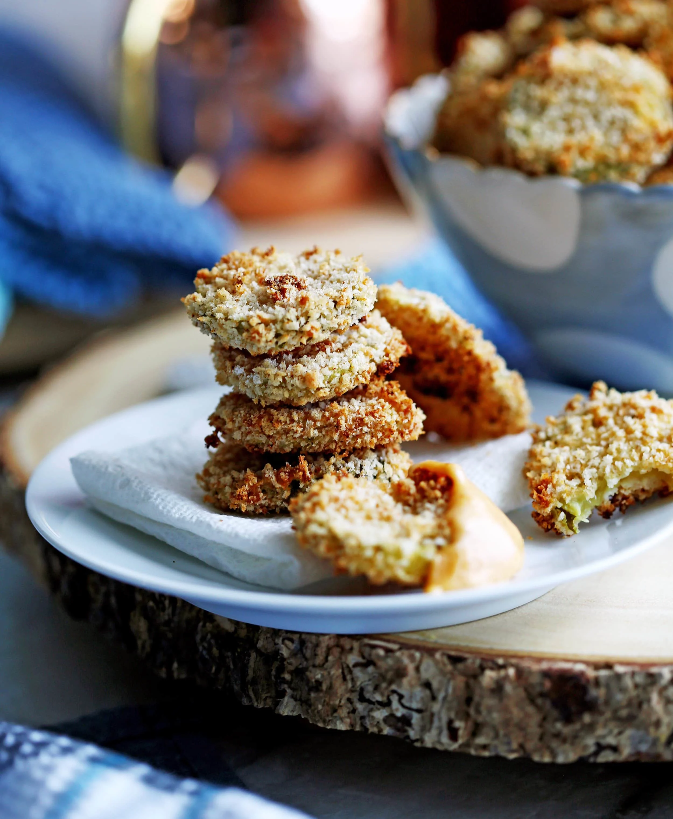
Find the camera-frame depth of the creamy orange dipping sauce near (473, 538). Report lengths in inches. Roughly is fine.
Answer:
Its depth is about 12 inches.
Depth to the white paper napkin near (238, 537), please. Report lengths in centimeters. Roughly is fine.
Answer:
Estimated at 32 centimeters.
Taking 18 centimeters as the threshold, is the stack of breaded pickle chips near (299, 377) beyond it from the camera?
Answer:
Yep.
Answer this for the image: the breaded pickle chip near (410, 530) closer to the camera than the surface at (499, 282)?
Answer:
Yep.
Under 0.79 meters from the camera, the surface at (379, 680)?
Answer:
Yep.
